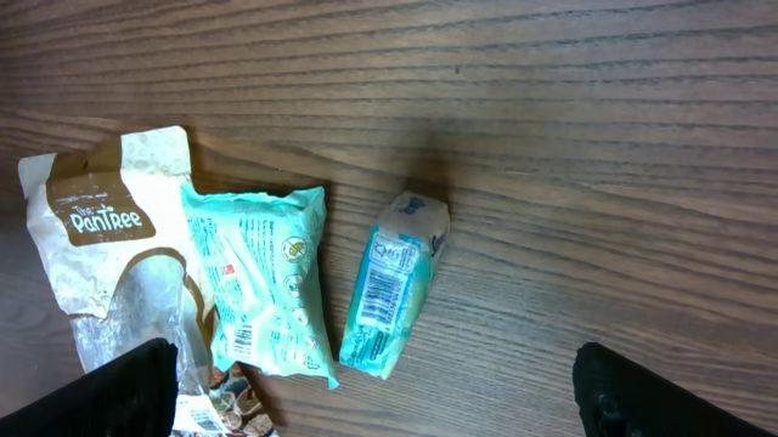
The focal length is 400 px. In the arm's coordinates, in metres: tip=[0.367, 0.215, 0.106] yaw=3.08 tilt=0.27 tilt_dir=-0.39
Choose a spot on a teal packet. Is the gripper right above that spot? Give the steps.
Teal packet: at (406, 243)
Where the gripper would land: (427, 256)
Error right in the image: about -0.008 m
Error up in the image: about 0.005 m
Image right, in the arm's axes = (cos(yaw), sin(yaw)) = (cos(3.08), sin(3.08)) = (-0.998, 0.062)
Image up, in the arm's axes = (-sin(yaw), cos(yaw)) = (-0.062, -0.998)
Move = error right * image right + error up * image up = -0.008 * (-0.998, 0.062) + 0.005 * (-0.062, -0.998) = (0.008, -0.005) m
Goal = tip + move = (0.367, 0.215) + (0.008, -0.005) = (0.375, 0.210) m
Distance to move = sqrt(0.008^2 + (-0.005)^2) = 0.009 m
Lined up (within 0.02 m)? 0.009 < 0.02, so yes
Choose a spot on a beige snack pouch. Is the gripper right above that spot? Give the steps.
Beige snack pouch: at (106, 219)
Where the gripper would land: (427, 256)
Error right in the image: about -0.211 m
Error up in the image: about -0.020 m (as if seen from straight overhead; perspective puts the point's pixel above the landing spot)
Image right, in the arm's axes = (cos(yaw), sin(yaw)) = (cos(3.08), sin(3.08)) = (-0.998, 0.062)
Image up, in the arm's axes = (-sin(yaw), cos(yaw)) = (-0.062, -0.998)
Move = error right * image right + error up * image up = -0.211 * (-0.998, 0.062) + (-0.020) * (-0.062, -0.998) = (0.212, 0.007) m
Goal = tip + move = (0.367, 0.215) + (0.212, 0.007) = (0.579, 0.222) m
Distance to move = sqrt(0.212^2 + 0.007^2) = 0.212 m
Lined up (within 0.02 m)? 0.212 >= 0.02, so no
